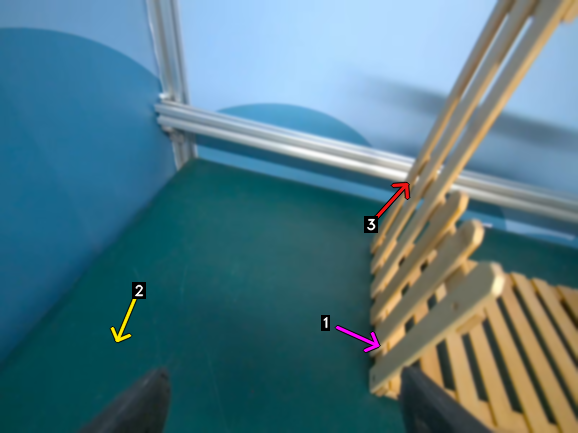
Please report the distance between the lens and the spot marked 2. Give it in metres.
~0.222 meters

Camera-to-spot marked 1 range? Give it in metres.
~0.235 meters

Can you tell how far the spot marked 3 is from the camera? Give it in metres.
~0.291 meters

